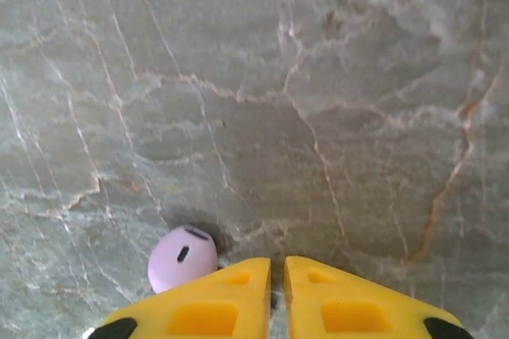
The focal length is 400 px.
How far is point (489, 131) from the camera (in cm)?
6.6
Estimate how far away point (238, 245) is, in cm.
9.4
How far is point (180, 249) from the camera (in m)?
0.09
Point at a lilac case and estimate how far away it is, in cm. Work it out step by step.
Pixel: (184, 256)
Edge pixels: (147, 268), (213, 242)
Apparent span = sqrt((213 - 147)^2 + (268 - 242)^2) = 71 px
True span ≈ 1.6 cm
Depth = focal length * true span / apparent span = 400 * 1.6 / 71 = 9.0 cm
